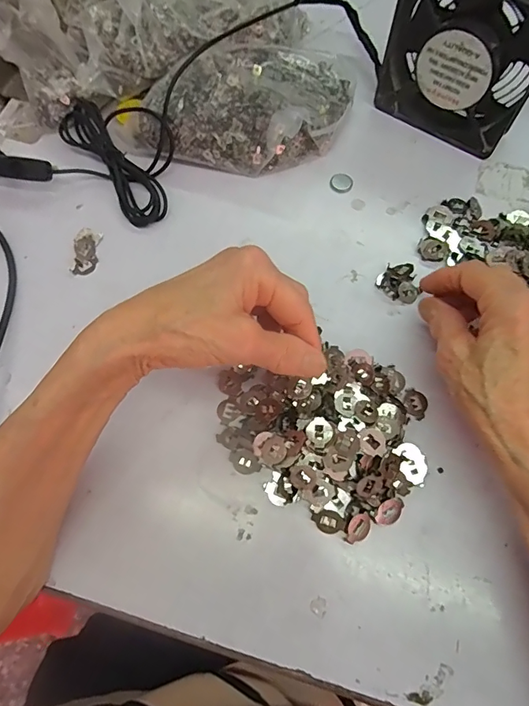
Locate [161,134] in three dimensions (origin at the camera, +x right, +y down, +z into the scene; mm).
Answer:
(-85, -181, 367)

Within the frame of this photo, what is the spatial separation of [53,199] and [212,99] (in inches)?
6.34

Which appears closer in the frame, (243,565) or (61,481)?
(61,481)

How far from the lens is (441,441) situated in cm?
29.8

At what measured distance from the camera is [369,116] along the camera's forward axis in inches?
16.40

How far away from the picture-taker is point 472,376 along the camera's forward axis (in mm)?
251

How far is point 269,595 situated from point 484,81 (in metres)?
0.403

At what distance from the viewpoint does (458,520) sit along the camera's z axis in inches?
10.92

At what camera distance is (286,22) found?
0.394 m

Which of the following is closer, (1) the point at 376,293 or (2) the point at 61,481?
(2) the point at 61,481

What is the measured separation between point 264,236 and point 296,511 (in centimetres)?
21.4

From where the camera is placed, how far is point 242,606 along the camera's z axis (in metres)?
0.262

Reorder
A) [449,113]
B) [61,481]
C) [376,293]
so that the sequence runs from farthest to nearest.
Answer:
[449,113] → [376,293] → [61,481]

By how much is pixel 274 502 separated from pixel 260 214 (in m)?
0.231

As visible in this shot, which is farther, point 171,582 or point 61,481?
point 171,582

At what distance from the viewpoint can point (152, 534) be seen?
0.916 ft

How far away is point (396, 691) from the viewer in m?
0.245

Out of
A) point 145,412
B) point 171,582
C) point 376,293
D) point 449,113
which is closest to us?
point 171,582

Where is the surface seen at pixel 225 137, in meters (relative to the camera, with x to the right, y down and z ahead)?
(-0.032, -0.179, 0.368)

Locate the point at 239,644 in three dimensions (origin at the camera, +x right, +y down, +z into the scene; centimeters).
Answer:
(-1.4, 16.7, 25.3)

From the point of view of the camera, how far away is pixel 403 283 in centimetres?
34.3

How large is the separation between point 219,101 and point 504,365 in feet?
0.974

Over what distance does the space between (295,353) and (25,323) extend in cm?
21.6
